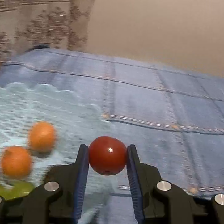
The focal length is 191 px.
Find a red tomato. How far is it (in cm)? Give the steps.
Location: (107, 155)
Endpoints: (107, 136), (107, 176)
Apparent span = 176 − 136 = 40 px
Real span ≈ 2.7 cm
Depth = focal length × real span / apparent span = 191 × 2.7 / 40 = 12.9 cm
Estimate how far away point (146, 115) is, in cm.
33.4
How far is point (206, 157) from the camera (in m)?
0.27
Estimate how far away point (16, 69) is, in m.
0.38
